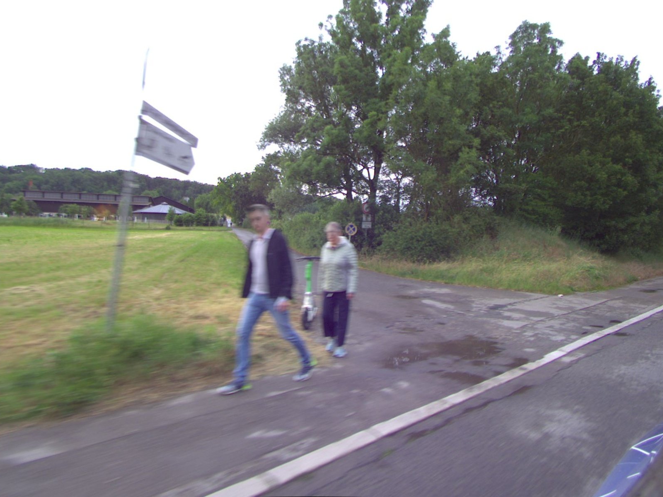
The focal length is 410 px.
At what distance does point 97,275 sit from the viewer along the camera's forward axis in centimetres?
1161

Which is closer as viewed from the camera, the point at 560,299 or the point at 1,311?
the point at 1,311

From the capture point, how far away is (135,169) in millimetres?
4337

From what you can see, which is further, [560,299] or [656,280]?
[656,280]

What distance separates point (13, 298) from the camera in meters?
7.51

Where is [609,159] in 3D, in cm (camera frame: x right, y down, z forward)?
(1246, -385, 1896)

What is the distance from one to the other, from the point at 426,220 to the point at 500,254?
483 centimetres

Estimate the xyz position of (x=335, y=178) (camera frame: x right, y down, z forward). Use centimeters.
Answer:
(18, -370, 2264)

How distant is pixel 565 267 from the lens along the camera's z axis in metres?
14.2

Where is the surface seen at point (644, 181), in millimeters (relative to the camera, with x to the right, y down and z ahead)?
(14083, -2912, 19145)

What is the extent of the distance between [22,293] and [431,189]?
14442mm

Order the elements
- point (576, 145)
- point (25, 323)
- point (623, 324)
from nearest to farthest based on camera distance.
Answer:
point (25, 323) < point (623, 324) < point (576, 145)

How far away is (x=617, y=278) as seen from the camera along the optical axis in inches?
585

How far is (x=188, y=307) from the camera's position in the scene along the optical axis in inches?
303

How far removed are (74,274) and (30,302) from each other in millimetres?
4108

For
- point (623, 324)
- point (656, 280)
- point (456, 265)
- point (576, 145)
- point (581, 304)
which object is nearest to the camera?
point (623, 324)

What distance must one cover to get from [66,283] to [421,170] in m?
13.2

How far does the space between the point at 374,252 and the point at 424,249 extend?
18.1 ft

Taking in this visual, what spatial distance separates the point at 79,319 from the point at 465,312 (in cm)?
713

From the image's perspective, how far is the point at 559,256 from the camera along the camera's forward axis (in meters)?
16.5

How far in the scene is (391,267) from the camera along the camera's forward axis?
16340mm

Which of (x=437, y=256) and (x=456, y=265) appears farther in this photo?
(x=437, y=256)

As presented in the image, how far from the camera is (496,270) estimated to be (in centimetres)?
1418
